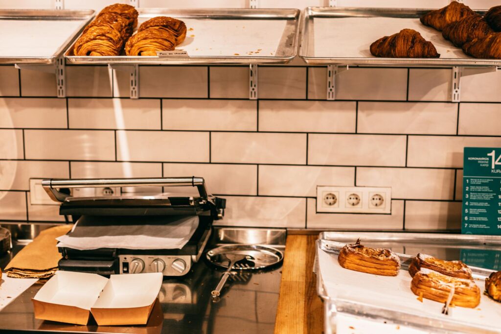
What's the depth to the triple socket plate in m?
=> About 1.88 m from the camera.
So how far away from us is the baked pastry at (404, 46) in this picture in m?
=> I'd say 1.52 m.
The kraft paper food tray at (97, 298) is how far from the camera in m?
=> It's about 1.45 m away.
Tell me if the metal baking tray at (221, 38) is nearer to the camera than 3 m.
=> Yes
Give me the range from the camera to the electric panini press. (Unit: m)
=> It's about 1.74 m away.
Please compare the golden puff pastry at (444, 288) and the point at (197, 93) and say which is nearer to the camera.
=> The golden puff pastry at (444, 288).
How far is the point at (404, 163) from me, looking through this camera in m?
=> Somewhere near 1.87 m.
How far does the point at (93, 228) lie from the point of view of this shot in m?
=> Depth: 1.68 m.
